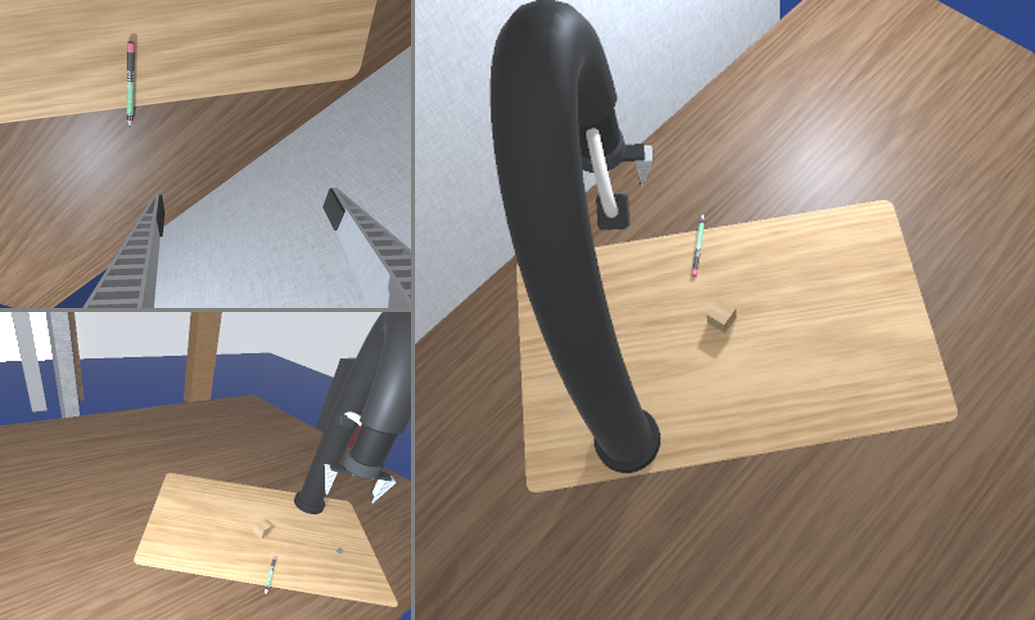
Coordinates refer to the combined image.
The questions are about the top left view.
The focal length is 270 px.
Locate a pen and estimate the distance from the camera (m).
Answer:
(130,80), 0.325 m

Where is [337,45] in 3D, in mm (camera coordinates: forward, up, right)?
(326, 128, 155)

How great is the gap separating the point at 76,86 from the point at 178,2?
16.0 cm

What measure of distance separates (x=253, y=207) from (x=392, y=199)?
277mm

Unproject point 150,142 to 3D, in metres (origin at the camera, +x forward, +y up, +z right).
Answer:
(0.393, 0.016, -0.079)

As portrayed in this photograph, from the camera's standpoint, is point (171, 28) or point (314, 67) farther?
point (314, 67)

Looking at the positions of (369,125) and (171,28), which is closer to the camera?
(171,28)

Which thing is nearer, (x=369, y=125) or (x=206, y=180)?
(x=206, y=180)

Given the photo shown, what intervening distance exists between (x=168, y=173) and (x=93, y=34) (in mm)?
221

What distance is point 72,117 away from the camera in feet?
1.179

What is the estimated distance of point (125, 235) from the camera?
0.519 metres

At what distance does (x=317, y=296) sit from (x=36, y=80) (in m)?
0.504

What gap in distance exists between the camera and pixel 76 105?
0.349 m

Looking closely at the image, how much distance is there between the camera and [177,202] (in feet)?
1.549

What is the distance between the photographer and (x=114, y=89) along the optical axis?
0.339 meters

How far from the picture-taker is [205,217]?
751mm

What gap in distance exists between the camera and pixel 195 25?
300 mm

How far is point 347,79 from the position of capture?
35.3 cm
